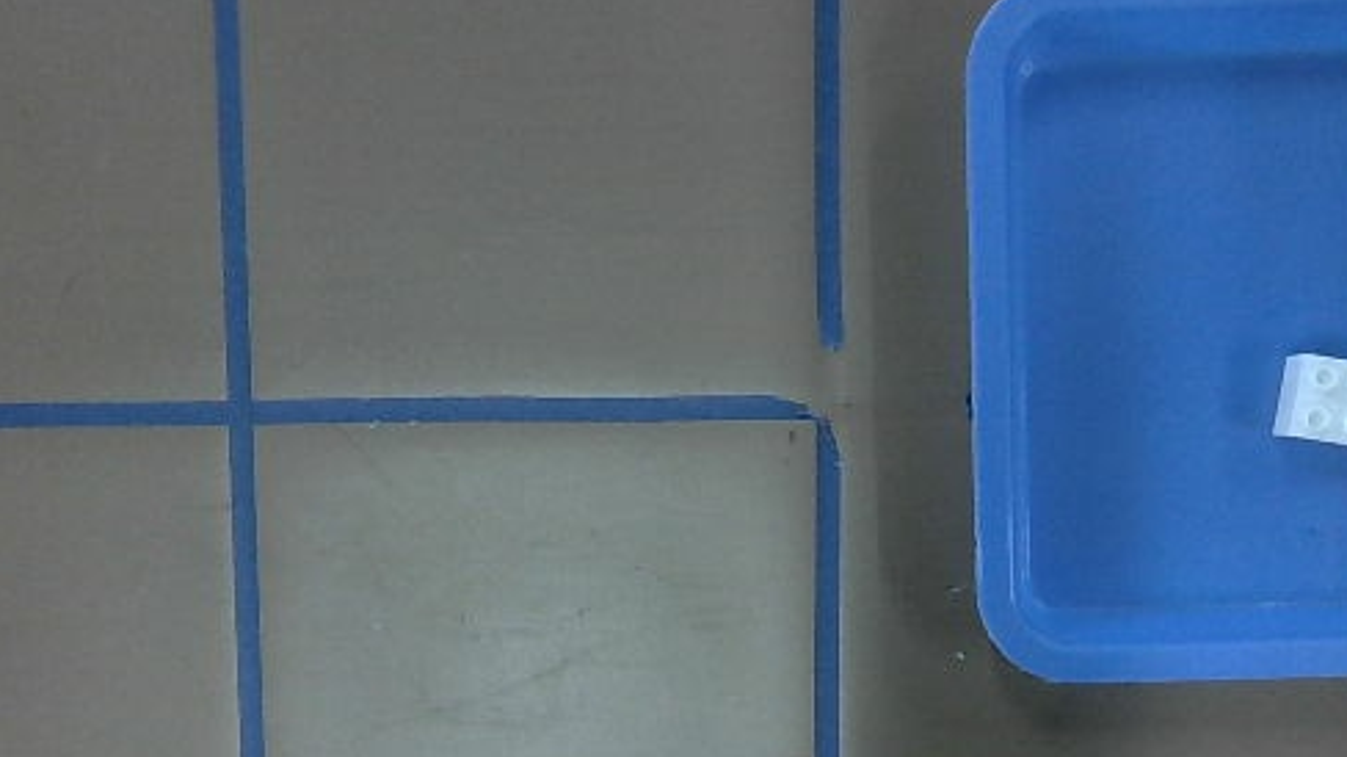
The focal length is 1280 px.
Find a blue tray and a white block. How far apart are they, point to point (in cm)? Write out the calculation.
Blue tray: pixel (1243, 167), depth ≈ 50.4 cm
White block: pixel (1329, 401), depth ≈ 49.1 cm
Difference in the image plane ≈ 9.8 cm
Depth difference = 50.4 - 49.1 = 1.3 cm
Distance = sqrt(difference in the image plane^2 + depth difference^2) = sqrt(9.8^2 + 1.3^2) = 9.9 cm
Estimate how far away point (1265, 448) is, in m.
0.513
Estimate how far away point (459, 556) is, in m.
0.527
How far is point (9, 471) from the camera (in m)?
0.529
